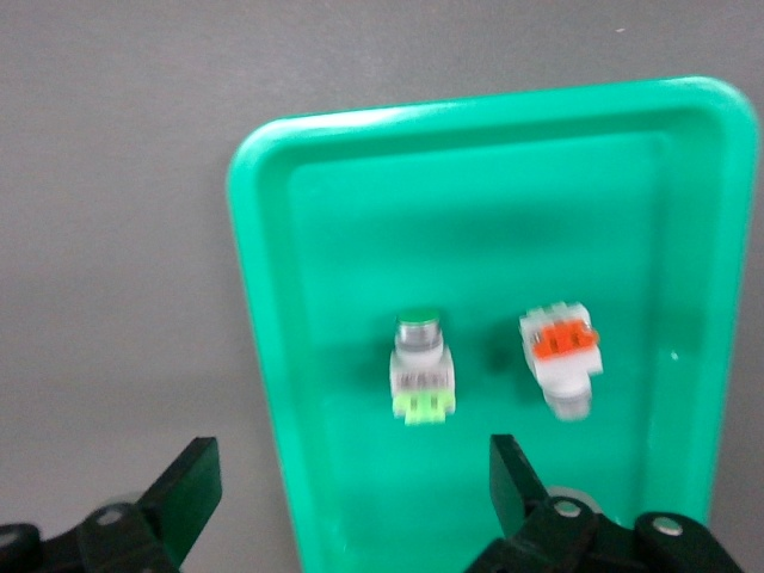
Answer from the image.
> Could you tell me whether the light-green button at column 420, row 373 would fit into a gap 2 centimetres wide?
no
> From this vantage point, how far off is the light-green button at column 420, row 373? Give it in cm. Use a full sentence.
The light-green button at column 420, row 373 lies at roughly 26.4 centimetres from the camera.
